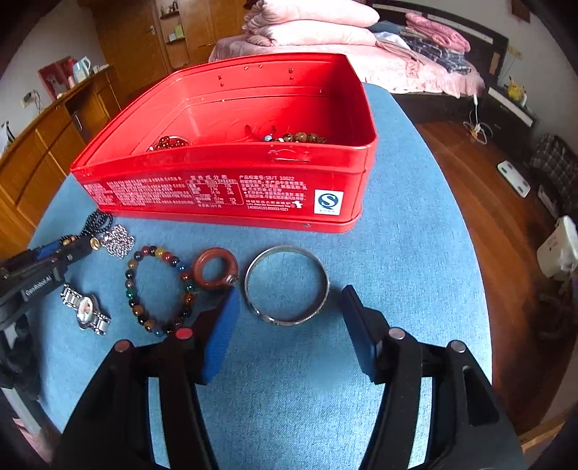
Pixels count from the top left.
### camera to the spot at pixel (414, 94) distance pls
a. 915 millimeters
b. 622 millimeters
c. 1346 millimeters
a. 915 millimeters

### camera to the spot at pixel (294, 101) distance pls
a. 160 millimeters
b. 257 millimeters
b. 257 millimeters

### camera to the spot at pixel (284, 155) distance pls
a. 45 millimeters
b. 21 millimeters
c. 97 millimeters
c. 97 millimeters

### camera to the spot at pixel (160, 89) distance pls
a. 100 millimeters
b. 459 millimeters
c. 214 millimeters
c. 214 millimeters

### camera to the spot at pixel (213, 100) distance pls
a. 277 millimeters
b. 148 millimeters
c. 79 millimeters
a. 277 millimeters

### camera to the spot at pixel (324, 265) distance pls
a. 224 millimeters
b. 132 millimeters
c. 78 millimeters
b. 132 millimeters

